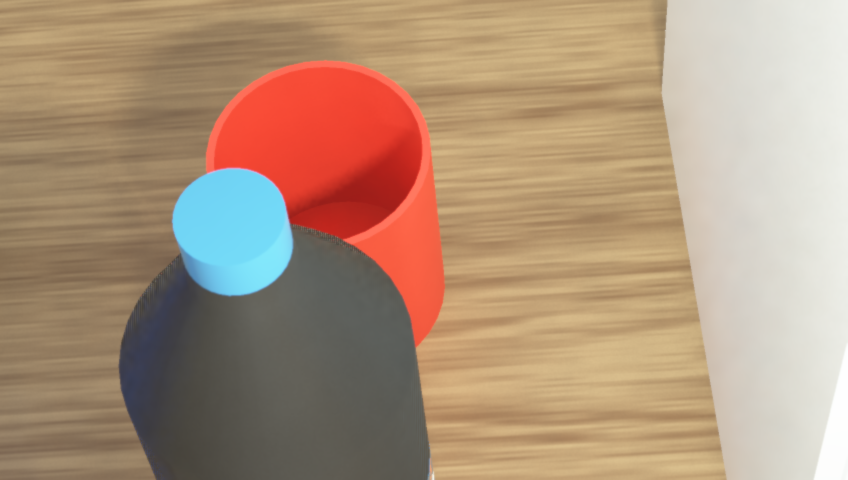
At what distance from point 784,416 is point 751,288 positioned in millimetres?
60

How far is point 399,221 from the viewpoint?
0.79 metres

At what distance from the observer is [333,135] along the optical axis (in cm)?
87.0

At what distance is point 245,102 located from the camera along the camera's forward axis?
0.83 m

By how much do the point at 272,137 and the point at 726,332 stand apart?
0.661ft

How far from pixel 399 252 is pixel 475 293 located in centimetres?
9.0

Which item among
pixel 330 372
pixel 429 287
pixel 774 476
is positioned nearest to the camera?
pixel 330 372

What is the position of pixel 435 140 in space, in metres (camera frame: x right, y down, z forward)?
(0.005, -0.044, 0.933)

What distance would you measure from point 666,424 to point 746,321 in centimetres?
12.7

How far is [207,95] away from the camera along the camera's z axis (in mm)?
953

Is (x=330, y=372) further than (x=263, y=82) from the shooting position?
No

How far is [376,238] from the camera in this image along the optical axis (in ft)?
2.59

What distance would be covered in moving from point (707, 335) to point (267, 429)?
31.4cm

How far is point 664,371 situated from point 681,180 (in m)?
0.09

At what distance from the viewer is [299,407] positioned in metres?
0.59

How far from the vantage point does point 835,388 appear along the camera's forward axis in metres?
0.58

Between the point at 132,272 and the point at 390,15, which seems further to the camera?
the point at 390,15

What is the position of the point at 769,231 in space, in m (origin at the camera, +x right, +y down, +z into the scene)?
(0.109, -0.003, 0.666)

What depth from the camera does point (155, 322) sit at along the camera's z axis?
1.952 ft

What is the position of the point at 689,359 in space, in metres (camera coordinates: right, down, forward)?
(0.110, 0.049, 0.871)

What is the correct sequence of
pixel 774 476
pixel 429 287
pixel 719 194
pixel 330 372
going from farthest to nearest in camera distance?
1. pixel 429 287
2. pixel 719 194
3. pixel 774 476
4. pixel 330 372

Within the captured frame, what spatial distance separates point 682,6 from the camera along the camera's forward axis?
0.83 meters

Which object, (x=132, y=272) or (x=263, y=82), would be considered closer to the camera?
(x=263, y=82)
